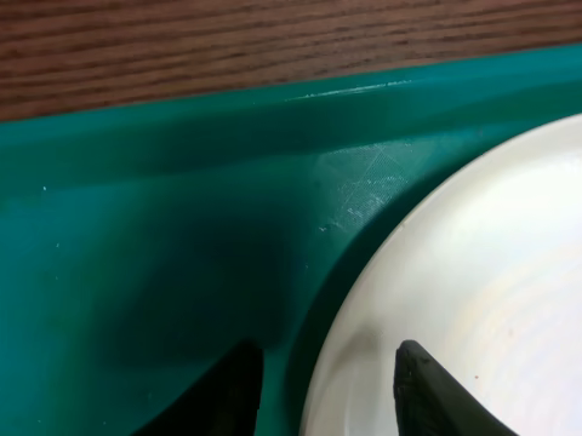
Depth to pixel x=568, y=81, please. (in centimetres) 10.7 cm
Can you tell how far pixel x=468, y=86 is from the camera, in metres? 0.105 m
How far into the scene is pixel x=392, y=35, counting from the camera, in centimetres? 11.8 cm
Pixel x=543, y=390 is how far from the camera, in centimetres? 11.6 cm
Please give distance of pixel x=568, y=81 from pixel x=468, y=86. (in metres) 0.031 m
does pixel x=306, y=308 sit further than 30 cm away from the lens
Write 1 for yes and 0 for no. 0
